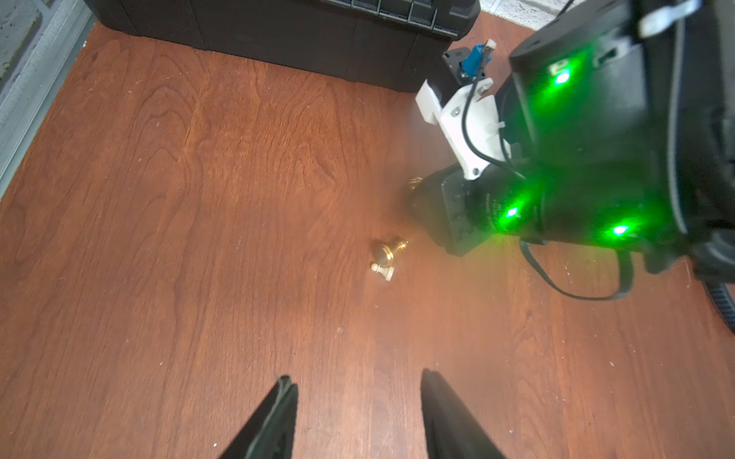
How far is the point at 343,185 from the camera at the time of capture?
1.006ft

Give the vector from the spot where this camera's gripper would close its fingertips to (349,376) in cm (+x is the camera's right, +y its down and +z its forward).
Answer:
(-1.4, 8.3, 15.6)

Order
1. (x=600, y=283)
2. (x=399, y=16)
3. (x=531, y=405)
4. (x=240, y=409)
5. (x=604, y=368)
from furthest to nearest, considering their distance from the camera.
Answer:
1. (x=600, y=283)
2. (x=604, y=368)
3. (x=531, y=405)
4. (x=399, y=16)
5. (x=240, y=409)

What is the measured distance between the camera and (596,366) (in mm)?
318

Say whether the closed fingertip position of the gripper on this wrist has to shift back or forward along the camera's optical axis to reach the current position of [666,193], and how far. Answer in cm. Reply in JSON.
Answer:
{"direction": "forward", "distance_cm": 3.0}

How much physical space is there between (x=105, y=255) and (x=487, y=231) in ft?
1.125

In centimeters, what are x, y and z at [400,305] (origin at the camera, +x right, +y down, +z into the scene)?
(4.0, 7.6, 28.2)

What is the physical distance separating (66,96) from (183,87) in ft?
0.350

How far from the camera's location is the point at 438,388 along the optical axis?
0.265ft

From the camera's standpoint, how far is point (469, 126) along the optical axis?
0.203 metres

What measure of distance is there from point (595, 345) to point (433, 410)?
0.376 meters

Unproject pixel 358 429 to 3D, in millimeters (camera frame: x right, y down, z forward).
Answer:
(-4, 174, 242)

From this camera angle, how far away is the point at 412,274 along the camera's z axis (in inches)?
11.62

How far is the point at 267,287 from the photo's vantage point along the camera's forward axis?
256 mm

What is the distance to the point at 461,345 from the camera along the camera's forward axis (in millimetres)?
286

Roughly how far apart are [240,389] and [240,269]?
10.1cm

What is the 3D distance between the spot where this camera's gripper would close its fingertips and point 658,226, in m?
0.166

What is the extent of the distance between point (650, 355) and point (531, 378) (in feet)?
0.636

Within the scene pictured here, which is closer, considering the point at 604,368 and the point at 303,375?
the point at 303,375

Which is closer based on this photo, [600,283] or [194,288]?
[194,288]

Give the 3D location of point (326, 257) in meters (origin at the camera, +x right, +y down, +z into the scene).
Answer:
(-0.040, 0.026, 0.278)

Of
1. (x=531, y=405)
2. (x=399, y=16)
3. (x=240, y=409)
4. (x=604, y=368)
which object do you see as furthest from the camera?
(x=604, y=368)

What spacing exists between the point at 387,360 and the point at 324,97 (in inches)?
12.14

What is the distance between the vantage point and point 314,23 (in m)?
0.282

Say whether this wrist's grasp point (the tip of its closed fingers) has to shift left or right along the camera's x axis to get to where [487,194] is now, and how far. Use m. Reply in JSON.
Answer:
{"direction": "right", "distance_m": 0.098}

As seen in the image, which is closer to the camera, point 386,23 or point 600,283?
point 386,23

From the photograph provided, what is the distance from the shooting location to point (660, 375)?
335mm
